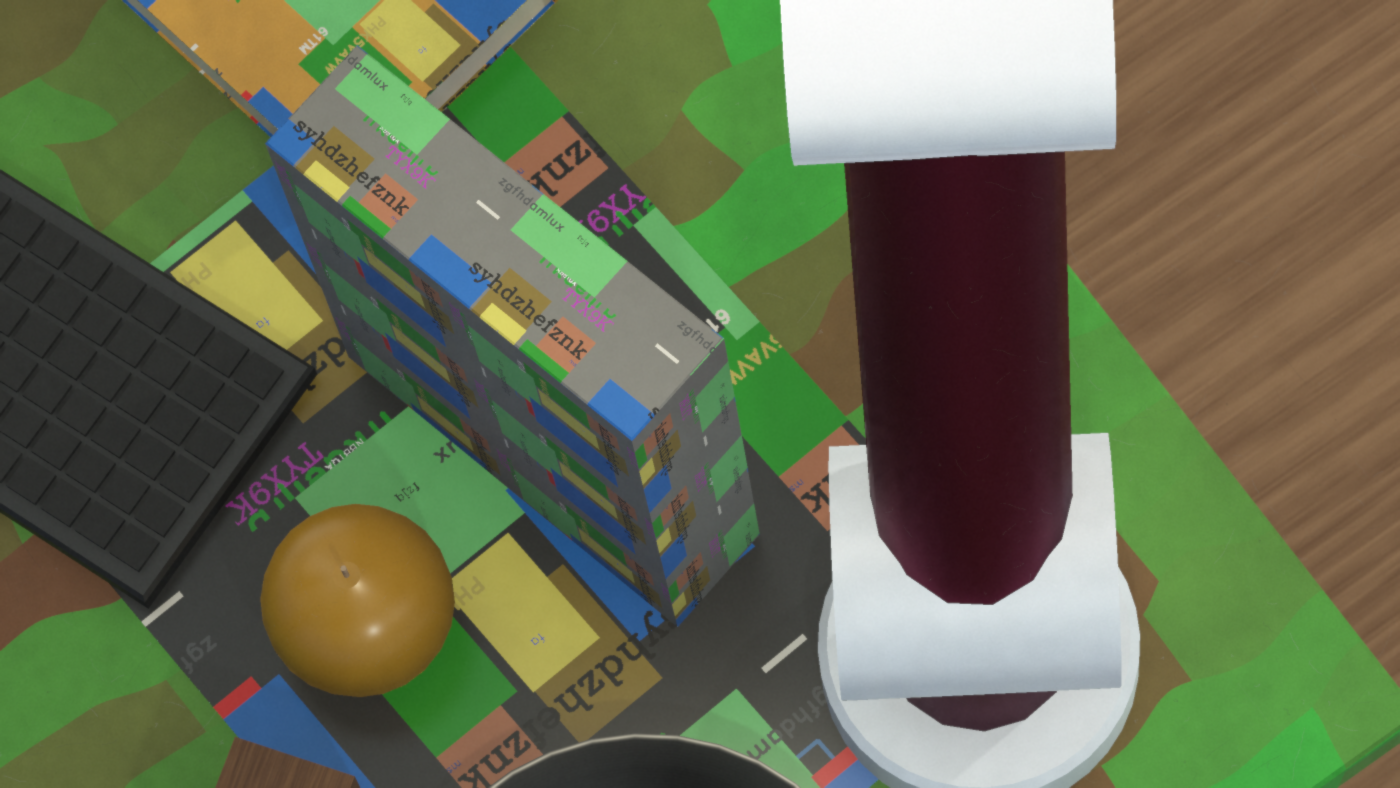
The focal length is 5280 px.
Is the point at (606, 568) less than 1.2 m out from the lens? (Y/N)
N
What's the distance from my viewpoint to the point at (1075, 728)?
approximately 2.26 m
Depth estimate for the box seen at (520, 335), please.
approximately 2.08 m
